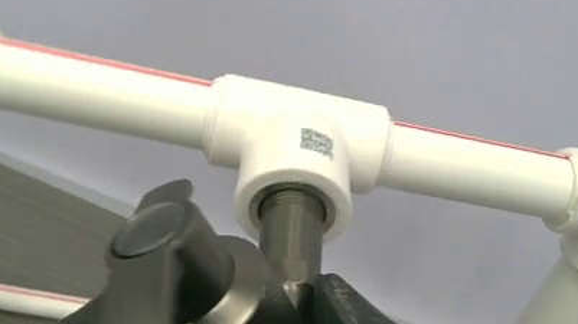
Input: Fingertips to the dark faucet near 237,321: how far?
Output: About 0.039 meters from the dark faucet near 237,321.
